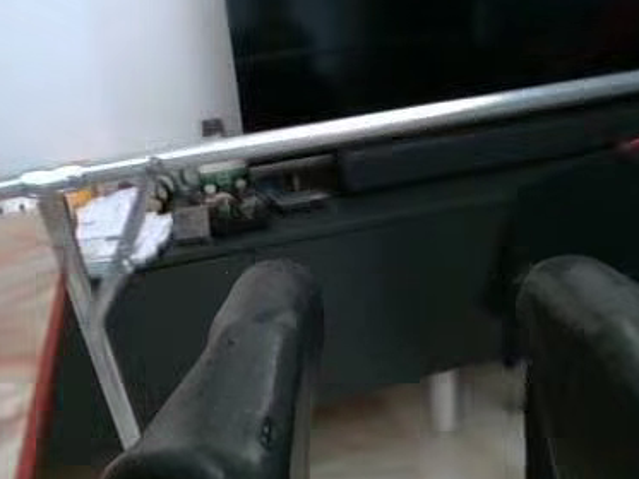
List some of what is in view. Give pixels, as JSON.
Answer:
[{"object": "rail", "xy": [447, 112]}]

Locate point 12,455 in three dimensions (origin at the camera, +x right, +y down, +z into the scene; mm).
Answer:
(-159, 112, 352)

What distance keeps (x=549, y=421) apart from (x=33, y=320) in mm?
500

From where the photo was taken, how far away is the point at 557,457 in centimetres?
8.7

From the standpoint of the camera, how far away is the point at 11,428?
0.377 m

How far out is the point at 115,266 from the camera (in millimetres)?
692

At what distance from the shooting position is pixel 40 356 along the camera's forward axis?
460 millimetres

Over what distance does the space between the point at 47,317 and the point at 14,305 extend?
52 millimetres

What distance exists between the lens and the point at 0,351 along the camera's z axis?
1.552 ft

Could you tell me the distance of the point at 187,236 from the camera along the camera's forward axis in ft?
3.968

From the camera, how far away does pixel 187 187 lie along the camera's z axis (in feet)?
4.927

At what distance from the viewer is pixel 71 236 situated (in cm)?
65.1

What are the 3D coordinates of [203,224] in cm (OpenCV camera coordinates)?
(-20.6, -2.7, 121.3)
